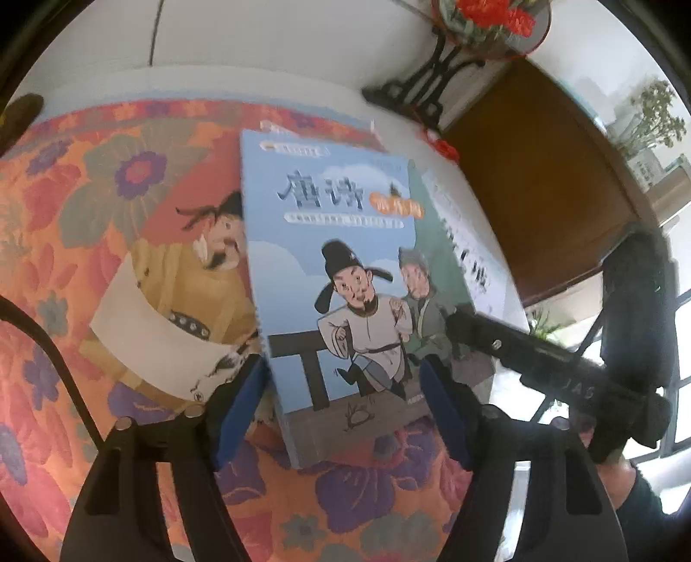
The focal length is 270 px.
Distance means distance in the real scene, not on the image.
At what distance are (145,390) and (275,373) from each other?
6.8 cm

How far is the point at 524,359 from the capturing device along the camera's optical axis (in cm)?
10.7

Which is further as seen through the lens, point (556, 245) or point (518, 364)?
point (556, 245)

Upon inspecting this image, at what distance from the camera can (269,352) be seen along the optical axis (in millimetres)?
121

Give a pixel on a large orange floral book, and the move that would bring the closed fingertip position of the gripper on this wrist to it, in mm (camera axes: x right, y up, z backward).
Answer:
[198,302], offset (-74, 27, 9)

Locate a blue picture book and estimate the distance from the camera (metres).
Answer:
[328,259], 0.153 metres

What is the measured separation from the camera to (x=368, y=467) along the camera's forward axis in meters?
0.128

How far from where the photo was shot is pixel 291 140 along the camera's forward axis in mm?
180

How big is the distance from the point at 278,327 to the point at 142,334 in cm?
7.2

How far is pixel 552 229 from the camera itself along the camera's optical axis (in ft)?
0.919

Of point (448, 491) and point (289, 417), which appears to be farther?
point (448, 491)

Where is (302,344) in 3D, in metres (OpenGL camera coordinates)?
(-0.020, -0.028, -0.129)

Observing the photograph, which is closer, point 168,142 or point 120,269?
point 120,269

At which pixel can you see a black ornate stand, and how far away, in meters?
[432, 82], 0.307 meters

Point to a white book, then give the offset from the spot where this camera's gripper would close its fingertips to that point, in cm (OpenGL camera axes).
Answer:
[470, 246], offset (14.6, 8.2, -14.5)

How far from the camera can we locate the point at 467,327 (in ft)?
0.499

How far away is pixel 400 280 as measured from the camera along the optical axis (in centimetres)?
17.0

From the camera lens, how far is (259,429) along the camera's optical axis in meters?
0.113

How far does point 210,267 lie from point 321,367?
0.259ft

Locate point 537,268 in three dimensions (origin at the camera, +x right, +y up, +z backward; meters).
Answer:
(0.281, 0.029, -0.308)

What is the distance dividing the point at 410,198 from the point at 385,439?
0.185 m
